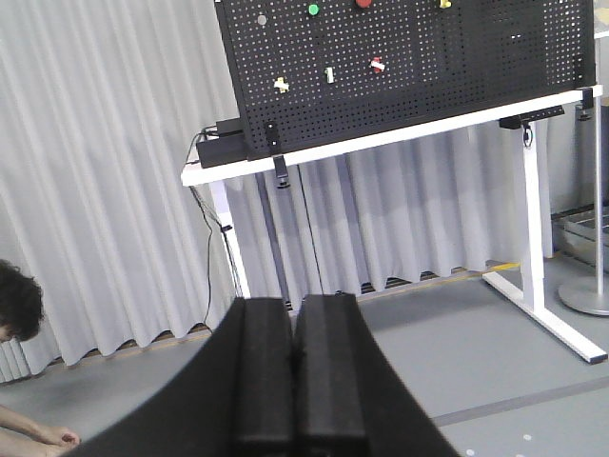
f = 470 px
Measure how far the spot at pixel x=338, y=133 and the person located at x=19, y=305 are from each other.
Looks like 1.03m.
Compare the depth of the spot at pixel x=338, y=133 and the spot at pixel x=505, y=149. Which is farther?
Looks like the spot at pixel x=505, y=149.
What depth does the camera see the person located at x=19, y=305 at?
It's about 1.36m away.
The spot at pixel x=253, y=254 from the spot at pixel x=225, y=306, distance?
approx 0.29m
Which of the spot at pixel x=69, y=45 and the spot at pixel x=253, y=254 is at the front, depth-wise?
Going with the spot at pixel x=69, y=45.
